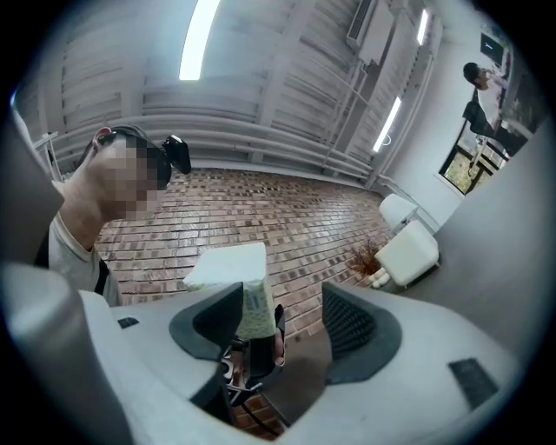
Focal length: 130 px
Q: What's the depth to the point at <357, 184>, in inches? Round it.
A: 115 in
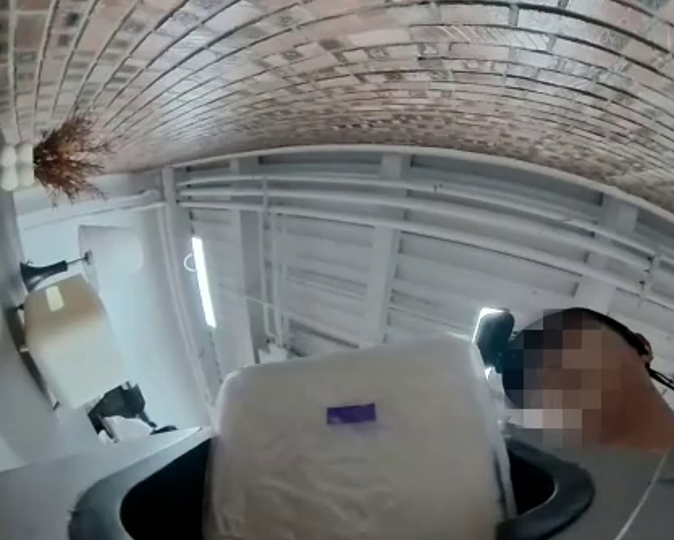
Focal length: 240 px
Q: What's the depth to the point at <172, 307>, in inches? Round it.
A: 146 in
